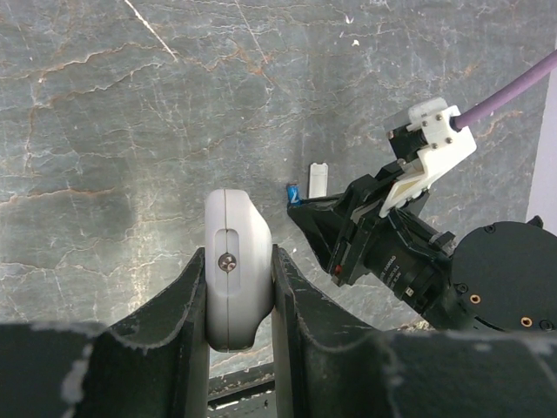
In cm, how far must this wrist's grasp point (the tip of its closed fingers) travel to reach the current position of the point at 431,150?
14.4

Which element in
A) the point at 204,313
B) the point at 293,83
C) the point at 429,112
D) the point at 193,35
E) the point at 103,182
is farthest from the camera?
the point at 293,83

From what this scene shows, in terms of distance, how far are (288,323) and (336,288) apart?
37.4 centimetres

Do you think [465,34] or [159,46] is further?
[465,34]

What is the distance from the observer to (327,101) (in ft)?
1.309

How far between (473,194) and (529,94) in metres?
0.221

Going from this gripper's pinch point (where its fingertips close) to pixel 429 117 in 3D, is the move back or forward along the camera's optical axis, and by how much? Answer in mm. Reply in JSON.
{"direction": "forward", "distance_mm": 82}

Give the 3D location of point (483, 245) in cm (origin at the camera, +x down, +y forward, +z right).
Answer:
(1.9, 20.1, 10.5)

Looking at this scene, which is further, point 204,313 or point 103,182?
point 103,182

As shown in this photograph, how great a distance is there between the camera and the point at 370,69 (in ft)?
1.411

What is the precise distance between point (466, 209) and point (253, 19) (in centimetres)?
44.6

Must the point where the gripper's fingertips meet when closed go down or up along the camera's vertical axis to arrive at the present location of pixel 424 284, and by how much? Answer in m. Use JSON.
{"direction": "down", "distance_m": 0.032}

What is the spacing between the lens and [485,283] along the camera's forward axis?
0.193 m

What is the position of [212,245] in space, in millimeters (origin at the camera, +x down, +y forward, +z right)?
(11, 108, -19)

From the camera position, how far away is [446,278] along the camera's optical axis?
25.4 centimetres

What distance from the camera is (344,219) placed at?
11.95 inches

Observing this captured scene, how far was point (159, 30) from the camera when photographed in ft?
0.933

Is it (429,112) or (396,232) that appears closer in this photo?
(429,112)

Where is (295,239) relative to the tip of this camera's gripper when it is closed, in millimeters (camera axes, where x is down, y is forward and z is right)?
(12, 252, 31)

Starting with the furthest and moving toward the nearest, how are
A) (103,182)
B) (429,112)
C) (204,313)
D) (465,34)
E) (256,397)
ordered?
1. (465,34)
2. (256,397)
3. (103,182)
4. (429,112)
5. (204,313)

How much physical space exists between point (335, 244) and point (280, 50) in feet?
0.617

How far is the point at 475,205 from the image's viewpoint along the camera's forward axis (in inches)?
24.30

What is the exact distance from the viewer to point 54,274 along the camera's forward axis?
0.264 m

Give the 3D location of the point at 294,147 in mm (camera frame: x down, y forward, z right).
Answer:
(-62, 381, 15)

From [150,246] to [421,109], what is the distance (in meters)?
0.225

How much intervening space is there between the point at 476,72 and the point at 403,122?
411 mm

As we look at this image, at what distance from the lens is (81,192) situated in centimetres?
26.7
